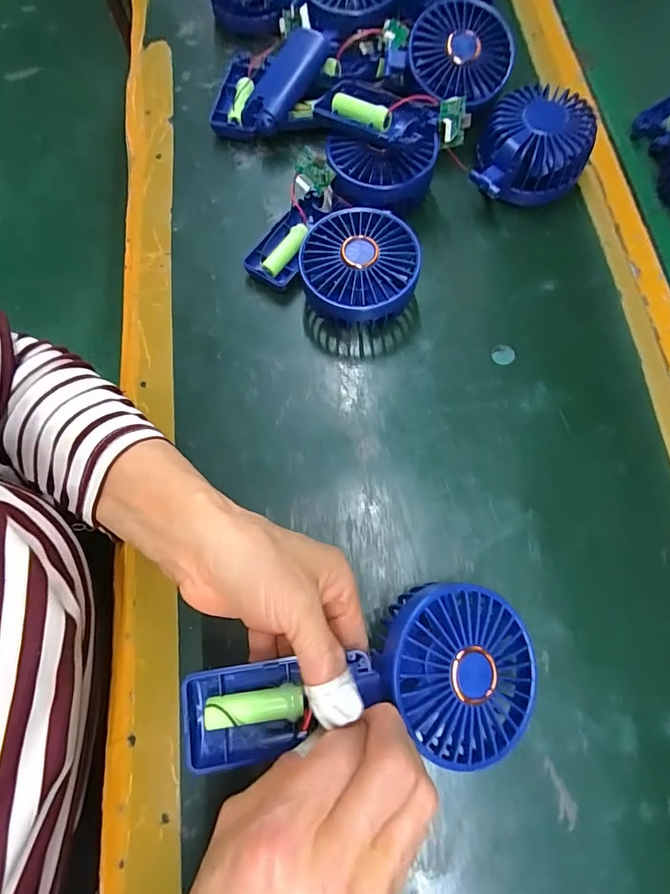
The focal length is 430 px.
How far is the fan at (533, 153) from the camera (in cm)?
35.3
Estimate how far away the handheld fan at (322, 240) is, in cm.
33.5
